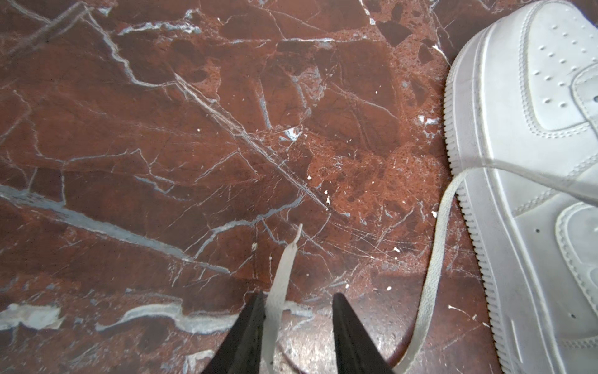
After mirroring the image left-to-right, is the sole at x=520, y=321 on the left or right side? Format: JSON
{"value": "left"}
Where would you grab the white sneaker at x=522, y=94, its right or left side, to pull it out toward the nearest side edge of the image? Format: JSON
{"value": "right"}
